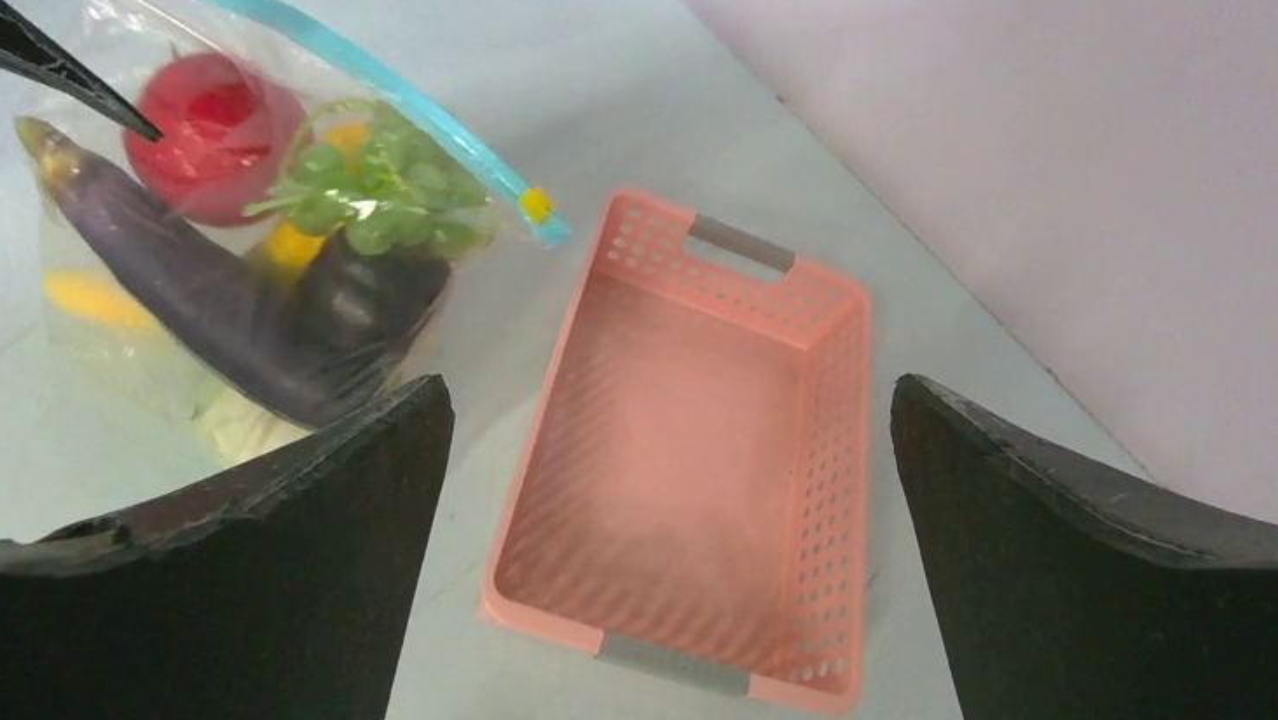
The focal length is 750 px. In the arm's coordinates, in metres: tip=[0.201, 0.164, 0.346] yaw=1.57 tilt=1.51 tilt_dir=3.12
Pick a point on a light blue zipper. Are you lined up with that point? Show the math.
Light blue zipper: pixel (325, 46)
Where the gripper would land if lowered vertically: (464, 674)
Error right in the image ≈ -0.116 m
Error up in the image ≈ 0.194 m
Image right, in the arm's axes = (cos(yaw), sin(yaw)) = (cos(1.57), sin(1.57)) = (0.001, 1.000)
Image up, in the arm's axes = (-sin(yaw), cos(yaw)) = (-1.000, 0.001)
Move = error right × image right + error up × image up = -0.116 × (0.001, 1.000) + 0.194 × (-1.000, 0.001) = (-0.194, -0.116) m
Target = tip + move = (0.201, 0.164) + (-0.194, -0.116) = (0.007, 0.048) m
Distance to move = √((-0.194)² + (-0.116)²) = 0.226 m
Lined up (within 0.02 m)? 0.226 ≥ 0.02, so no
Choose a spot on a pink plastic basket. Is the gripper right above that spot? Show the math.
Pink plastic basket: pixel (680, 549)
Where the gripper would land if lowered vertically: (464, 674)
Error right in the image ≈ 0.124 m
Error up in the image ≈ 0.080 m
Image right, in the arm's axes = (cos(yaw), sin(yaw)) = (cos(1.57), sin(1.57)) = (0.001, 1.000)
Image up, in the arm's axes = (-sin(yaw), cos(yaw)) = (-1.000, 0.001)
Move = error right × image right + error up × image up = 0.124 × (0.001, 1.000) + 0.080 × (-1.000, 0.001) = (-0.080, 0.124) m
Target = tip + move = (0.201, 0.164) + (-0.080, 0.124) = (0.121, 0.288) m
Distance to move = √((-0.080)² + 0.124²) = 0.148 m
Lined up (within 0.02 m)? 0.148 ≥ 0.02, so no
